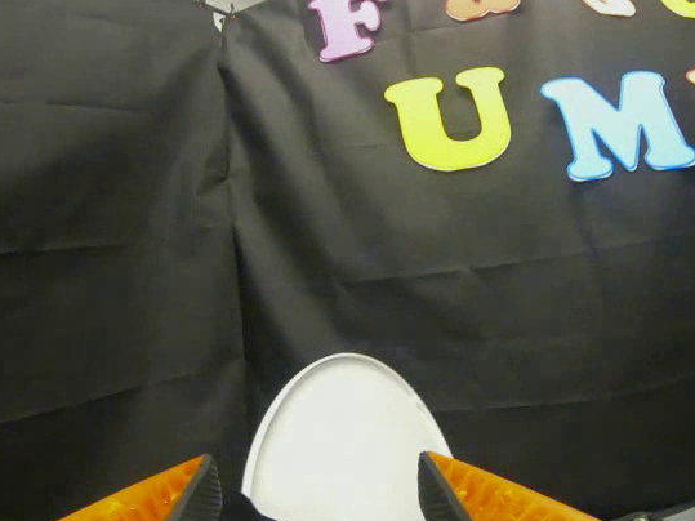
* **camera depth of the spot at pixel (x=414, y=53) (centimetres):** 103.1
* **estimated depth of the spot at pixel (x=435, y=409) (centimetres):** 96.3
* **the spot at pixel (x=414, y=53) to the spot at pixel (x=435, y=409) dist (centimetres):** 107.5
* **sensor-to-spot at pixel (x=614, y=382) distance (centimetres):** 83.0
